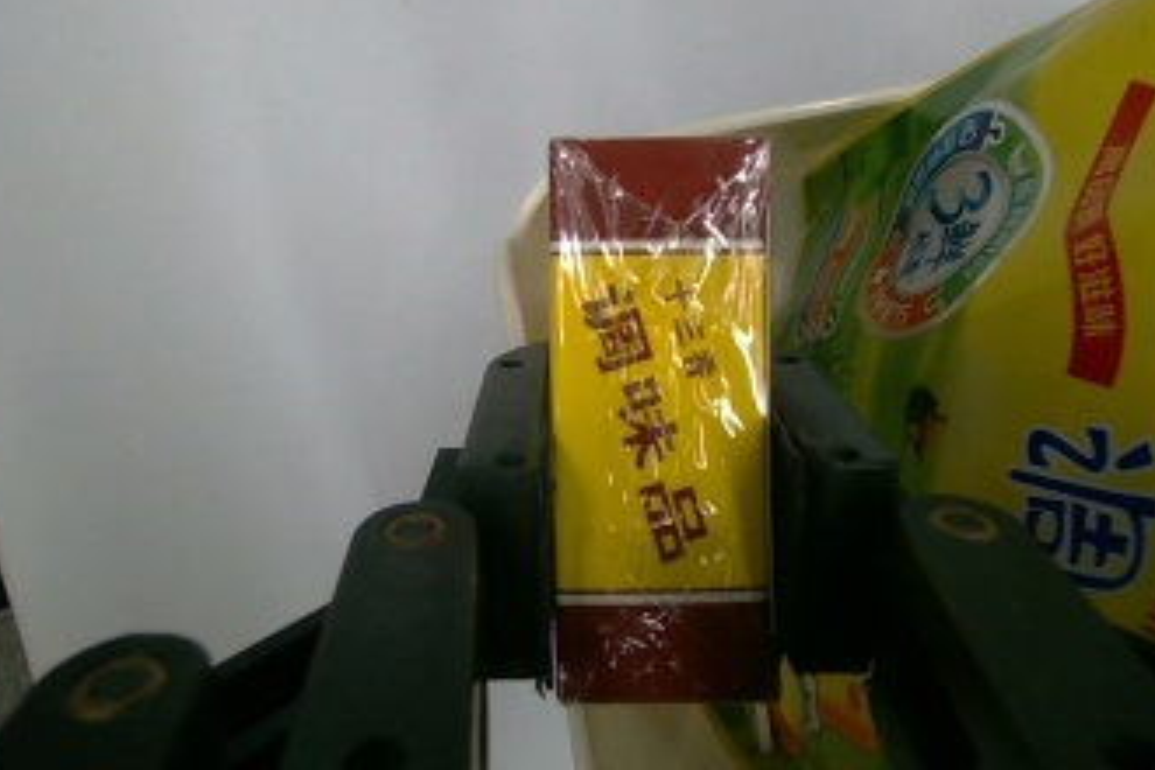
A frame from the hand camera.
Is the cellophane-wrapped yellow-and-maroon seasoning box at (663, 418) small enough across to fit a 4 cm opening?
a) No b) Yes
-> b
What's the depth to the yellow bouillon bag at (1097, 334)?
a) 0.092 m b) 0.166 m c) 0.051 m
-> a
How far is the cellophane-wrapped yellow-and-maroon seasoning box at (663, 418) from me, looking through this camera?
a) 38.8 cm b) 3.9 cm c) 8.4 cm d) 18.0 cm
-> c
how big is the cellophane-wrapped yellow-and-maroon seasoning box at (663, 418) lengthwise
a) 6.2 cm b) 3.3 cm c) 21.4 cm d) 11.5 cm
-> a
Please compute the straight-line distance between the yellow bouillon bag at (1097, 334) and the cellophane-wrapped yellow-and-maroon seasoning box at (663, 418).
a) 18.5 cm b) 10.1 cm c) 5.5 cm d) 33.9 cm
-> c
